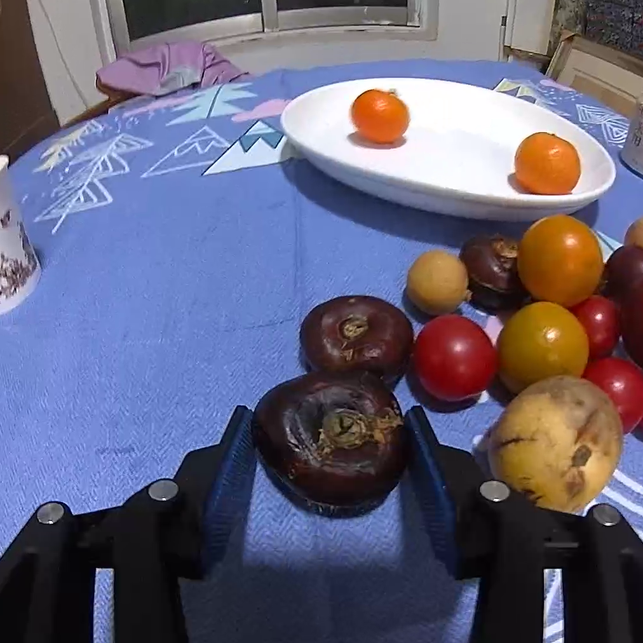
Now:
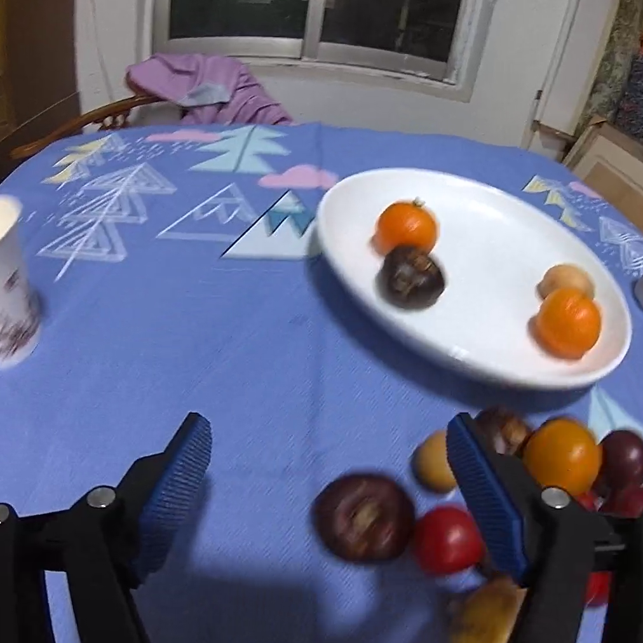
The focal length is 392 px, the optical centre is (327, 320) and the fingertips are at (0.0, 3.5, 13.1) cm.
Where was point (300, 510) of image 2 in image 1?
[292, 350]
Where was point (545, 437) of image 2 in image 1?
[534, 231]
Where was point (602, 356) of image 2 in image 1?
[590, 190]
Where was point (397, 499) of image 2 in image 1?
[386, 310]
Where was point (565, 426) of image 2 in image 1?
[554, 218]
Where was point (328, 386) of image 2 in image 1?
[311, 243]
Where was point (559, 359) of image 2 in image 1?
[543, 195]
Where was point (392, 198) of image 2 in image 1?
[359, 93]
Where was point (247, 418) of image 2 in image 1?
[234, 284]
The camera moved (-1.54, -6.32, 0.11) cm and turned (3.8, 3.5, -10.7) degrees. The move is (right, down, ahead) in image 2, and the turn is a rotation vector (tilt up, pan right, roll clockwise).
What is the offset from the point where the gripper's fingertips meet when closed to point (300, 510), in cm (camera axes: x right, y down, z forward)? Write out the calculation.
Same point in image 1: (292, 350)
Lens distortion: too large to triangulate
Depth ≈ 15.7 cm
Right of the camera ≈ -1.2 cm
Down from the camera ≈ 8.3 cm
Offset = (right, down, depth) - fingertips = (-1.2, 8.3, 15.7) - (0.0, 3.5, 13.1) = (-1.2, 4.8, 2.6) cm
Would closing now pinch that exact spot? no
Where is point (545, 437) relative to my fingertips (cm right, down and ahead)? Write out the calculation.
Same point in image 1: (534, 231)
Lens distortion: too large to triangulate
Depth ≈ 14.6 cm
Right of the camera ≈ 9.5 cm
Down from the camera ≈ 5.1 cm
Offset = (right, down, depth) - fingertips = (9.5, 5.1, 14.6) - (0.0, 3.5, 13.1) = (9.5, 1.6, 1.5) cm
Would closing now pinch that exact spot? no
